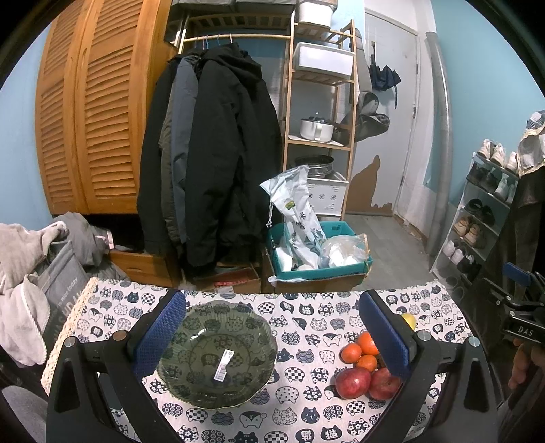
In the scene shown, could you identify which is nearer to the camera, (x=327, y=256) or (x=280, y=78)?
(x=327, y=256)

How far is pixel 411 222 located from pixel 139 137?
2.127 m

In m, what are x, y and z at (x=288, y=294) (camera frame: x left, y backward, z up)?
(-0.044, -0.508, -0.163)

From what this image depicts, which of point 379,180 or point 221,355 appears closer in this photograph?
point 221,355

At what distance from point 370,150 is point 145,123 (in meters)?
1.657

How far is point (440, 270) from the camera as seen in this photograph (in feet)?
3.592

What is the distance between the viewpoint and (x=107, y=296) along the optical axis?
43.0 cm

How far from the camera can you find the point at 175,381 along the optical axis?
0.292m

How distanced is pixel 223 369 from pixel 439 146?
6.640 feet

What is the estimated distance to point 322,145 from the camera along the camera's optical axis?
807 mm

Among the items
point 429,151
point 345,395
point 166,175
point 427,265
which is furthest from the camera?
point 429,151

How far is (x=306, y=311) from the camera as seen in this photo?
475 millimetres

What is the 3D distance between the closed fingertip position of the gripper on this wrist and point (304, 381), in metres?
0.321

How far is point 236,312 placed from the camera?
448 millimetres

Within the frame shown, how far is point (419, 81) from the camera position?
3.836 ft

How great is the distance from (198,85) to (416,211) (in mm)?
1951

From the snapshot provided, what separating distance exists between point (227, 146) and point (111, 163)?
47.9 cm

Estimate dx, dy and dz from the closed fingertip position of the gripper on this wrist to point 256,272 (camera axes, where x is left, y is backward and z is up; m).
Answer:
(0.062, -0.772, -0.151)

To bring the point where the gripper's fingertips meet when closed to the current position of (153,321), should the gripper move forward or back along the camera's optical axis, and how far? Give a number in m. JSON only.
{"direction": "back", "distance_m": 0.055}

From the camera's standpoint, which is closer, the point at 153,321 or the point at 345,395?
the point at 153,321

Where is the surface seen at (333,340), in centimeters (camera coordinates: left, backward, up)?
(-14.3, -41.2, -25.2)

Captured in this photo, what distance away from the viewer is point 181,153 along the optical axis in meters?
0.550

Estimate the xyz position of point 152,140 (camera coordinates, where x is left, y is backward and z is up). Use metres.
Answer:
(0.376, -0.545, 0.283)

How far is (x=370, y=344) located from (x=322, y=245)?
40.7cm

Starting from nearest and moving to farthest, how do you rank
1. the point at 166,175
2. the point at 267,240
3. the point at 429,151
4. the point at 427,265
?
the point at 166,175 < the point at 267,240 < the point at 427,265 < the point at 429,151

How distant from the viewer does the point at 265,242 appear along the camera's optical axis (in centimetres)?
78.7

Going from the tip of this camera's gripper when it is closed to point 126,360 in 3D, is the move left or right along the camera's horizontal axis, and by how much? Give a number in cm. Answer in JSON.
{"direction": "left", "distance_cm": 5.2}
